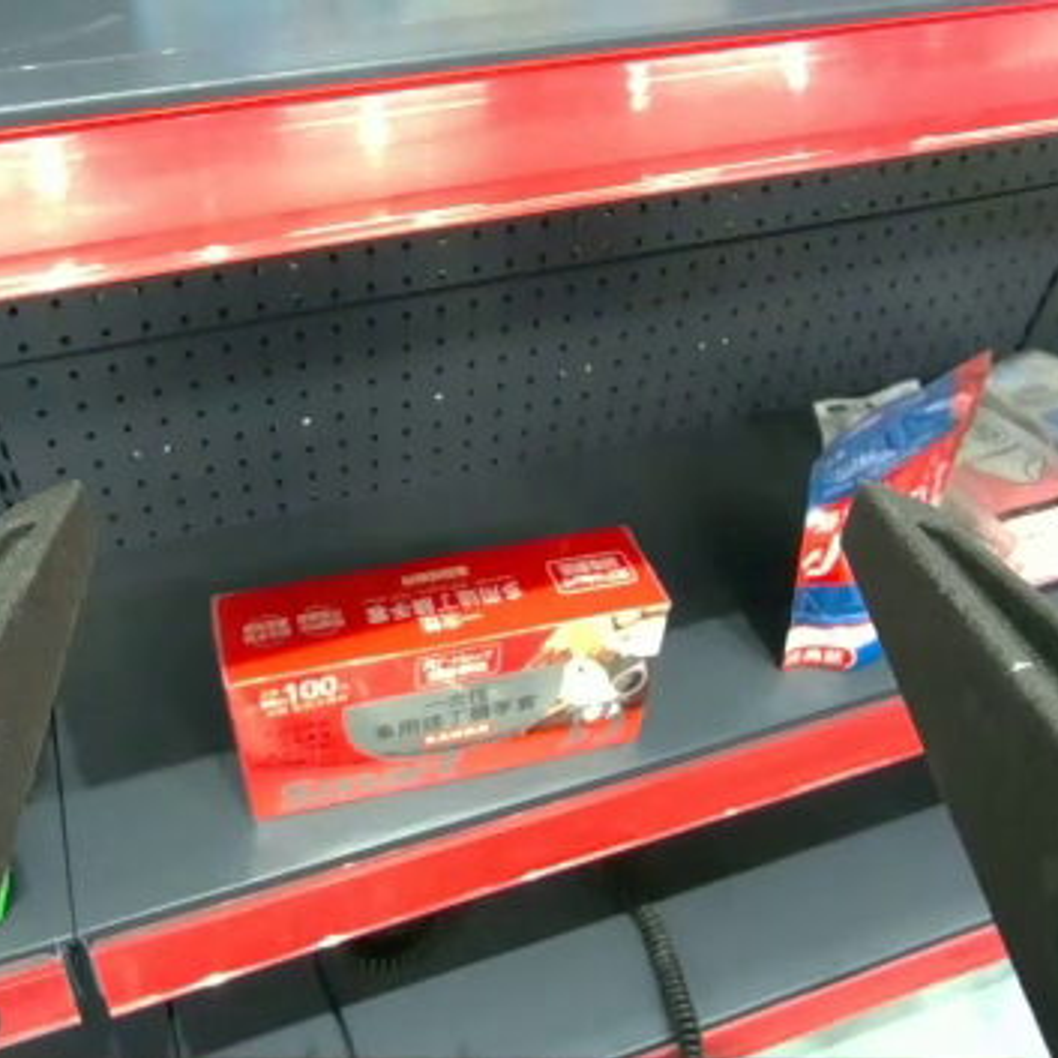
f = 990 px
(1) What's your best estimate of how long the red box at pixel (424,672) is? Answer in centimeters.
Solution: 23 cm.
